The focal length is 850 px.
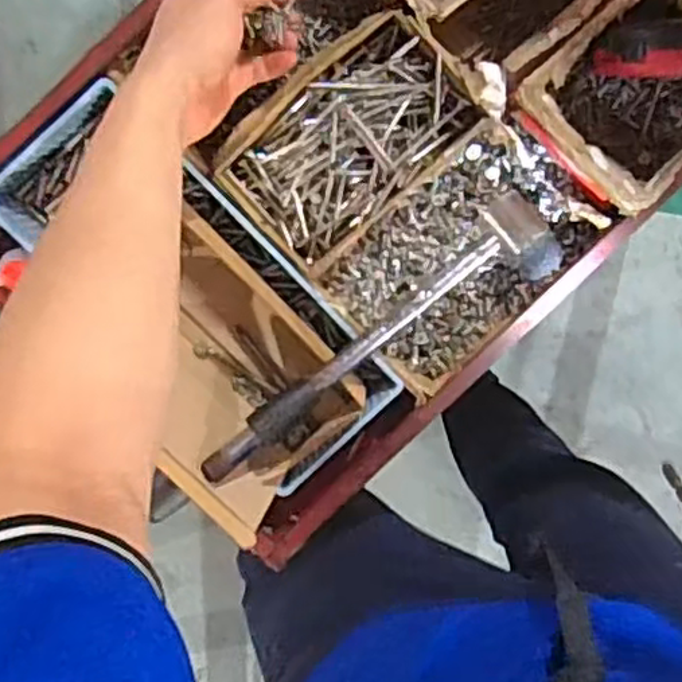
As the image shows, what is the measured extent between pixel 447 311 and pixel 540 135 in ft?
0.48

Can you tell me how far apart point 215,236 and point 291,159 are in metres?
0.08

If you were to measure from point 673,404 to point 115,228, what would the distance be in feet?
3.74

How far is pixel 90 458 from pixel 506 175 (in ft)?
1.27

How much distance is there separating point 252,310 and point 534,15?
0.31 meters

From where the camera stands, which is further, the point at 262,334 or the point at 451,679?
the point at 262,334

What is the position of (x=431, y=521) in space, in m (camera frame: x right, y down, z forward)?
(0.137, 0.269, 1.300)

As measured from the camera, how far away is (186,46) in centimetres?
46.4

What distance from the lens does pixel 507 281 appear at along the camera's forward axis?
63.3 centimetres

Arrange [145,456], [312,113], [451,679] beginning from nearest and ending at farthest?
[145,456], [451,679], [312,113]

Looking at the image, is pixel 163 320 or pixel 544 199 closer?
pixel 163 320

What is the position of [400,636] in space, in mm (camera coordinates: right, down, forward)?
(40, 193, 576)

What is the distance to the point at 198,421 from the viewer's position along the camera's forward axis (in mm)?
600

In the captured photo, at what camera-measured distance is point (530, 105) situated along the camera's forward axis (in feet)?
1.86

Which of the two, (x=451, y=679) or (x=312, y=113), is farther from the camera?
(x=312, y=113)

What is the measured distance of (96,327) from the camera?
0.38 metres

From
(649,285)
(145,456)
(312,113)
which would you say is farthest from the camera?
(649,285)

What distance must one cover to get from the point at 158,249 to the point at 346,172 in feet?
0.67

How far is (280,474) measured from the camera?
2.020ft

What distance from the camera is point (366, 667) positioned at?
55.5 cm

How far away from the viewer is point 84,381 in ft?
1.18

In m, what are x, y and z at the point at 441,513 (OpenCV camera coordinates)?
(0.153, 0.257, 1.301)

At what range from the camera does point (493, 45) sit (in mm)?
620
